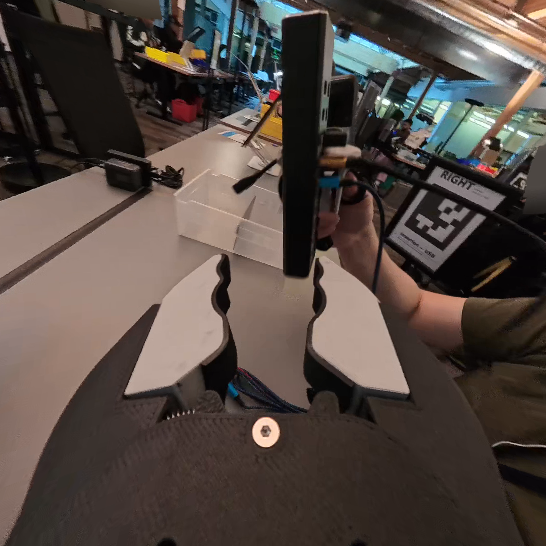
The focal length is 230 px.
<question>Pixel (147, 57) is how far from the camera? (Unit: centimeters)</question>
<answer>320.6 cm</answer>
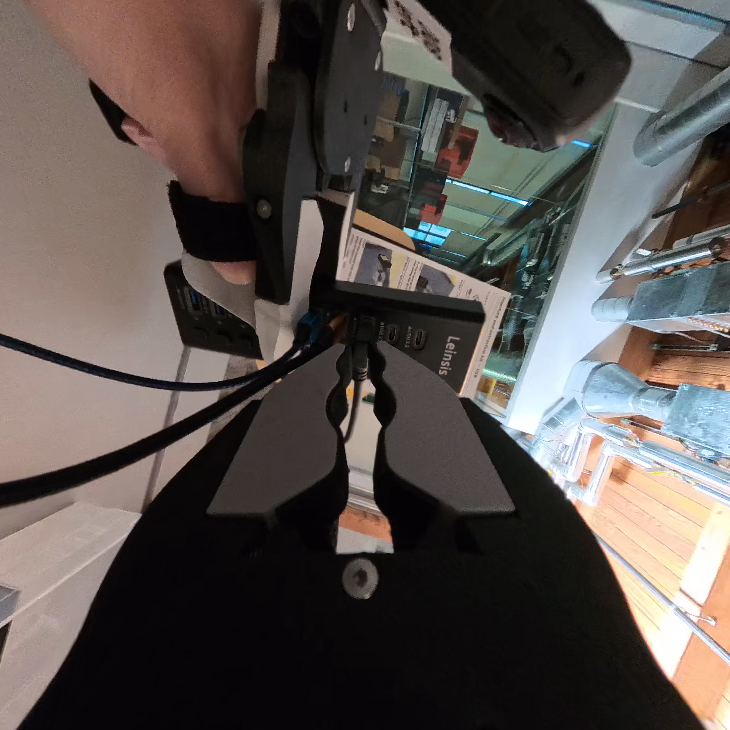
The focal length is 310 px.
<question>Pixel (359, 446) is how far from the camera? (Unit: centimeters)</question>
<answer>436.8 cm</answer>
